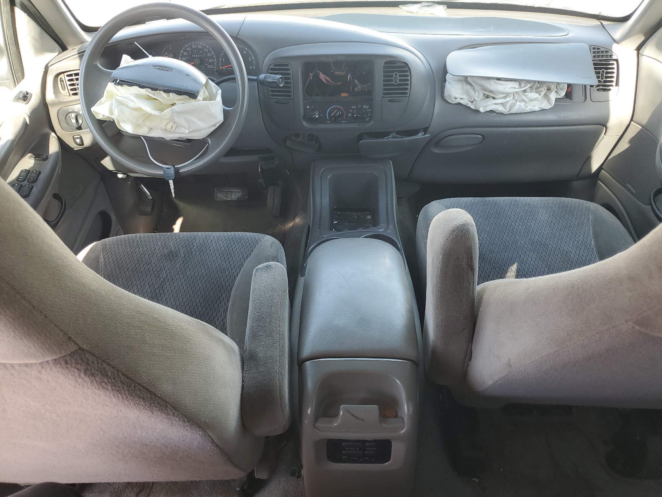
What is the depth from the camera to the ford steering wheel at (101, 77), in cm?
114.2
